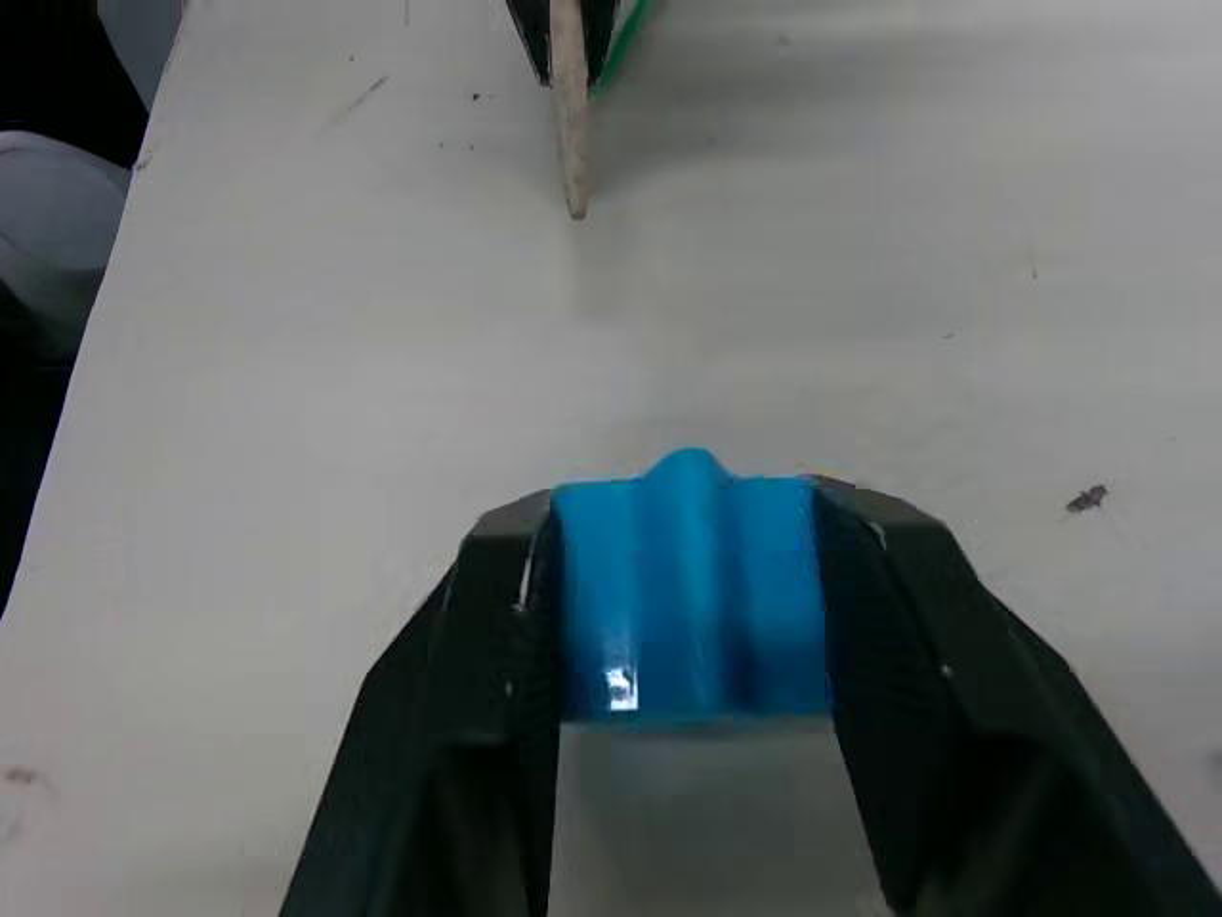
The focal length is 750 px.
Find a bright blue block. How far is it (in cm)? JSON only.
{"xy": [688, 585], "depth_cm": 8.2}
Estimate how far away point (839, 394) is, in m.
0.12
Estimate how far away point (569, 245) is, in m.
0.14
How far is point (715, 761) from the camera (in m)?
0.10
